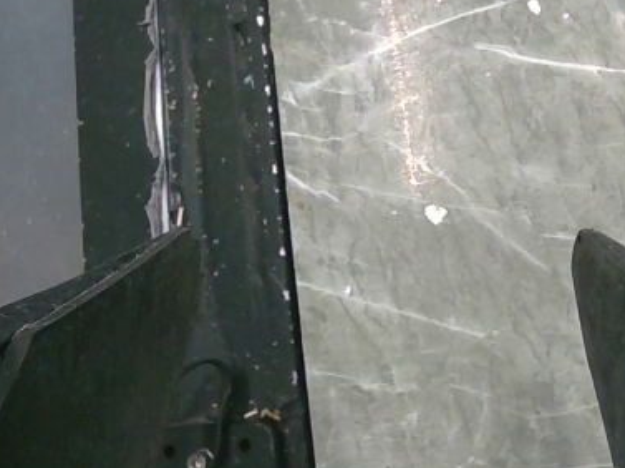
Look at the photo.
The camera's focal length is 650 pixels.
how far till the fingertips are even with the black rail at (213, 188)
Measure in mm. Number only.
121
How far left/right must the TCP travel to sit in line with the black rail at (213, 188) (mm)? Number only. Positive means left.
94
